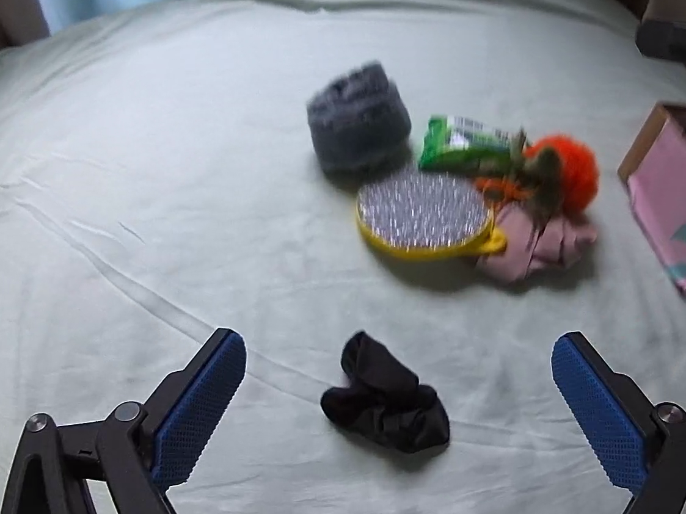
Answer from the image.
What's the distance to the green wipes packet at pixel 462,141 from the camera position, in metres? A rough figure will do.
0.30 metres
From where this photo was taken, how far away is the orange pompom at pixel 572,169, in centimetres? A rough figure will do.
27 centimetres
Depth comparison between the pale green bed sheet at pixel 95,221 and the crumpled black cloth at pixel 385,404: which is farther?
The pale green bed sheet
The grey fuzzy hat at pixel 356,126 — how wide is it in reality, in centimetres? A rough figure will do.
8 centimetres
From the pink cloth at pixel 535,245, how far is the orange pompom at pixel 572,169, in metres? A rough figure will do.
0.07 metres
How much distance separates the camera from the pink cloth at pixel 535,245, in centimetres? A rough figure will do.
27 centimetres
